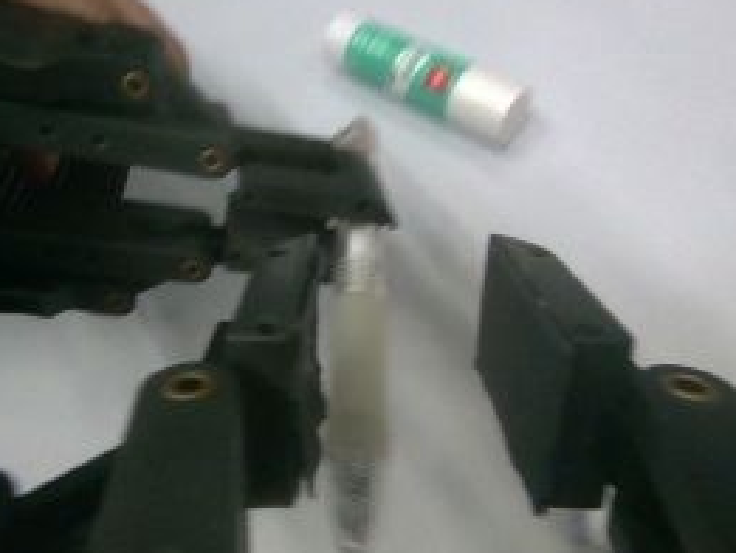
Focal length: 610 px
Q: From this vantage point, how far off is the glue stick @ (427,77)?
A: 10.0 inches
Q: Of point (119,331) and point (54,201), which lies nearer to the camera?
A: Point (54,201)
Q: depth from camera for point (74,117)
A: 4.7 inches
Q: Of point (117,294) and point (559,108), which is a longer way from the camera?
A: Point (559,108)
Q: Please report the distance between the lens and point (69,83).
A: 4.5 inches
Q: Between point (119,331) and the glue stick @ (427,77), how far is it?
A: 6.4 inches
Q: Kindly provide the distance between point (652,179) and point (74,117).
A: 8.3 inches
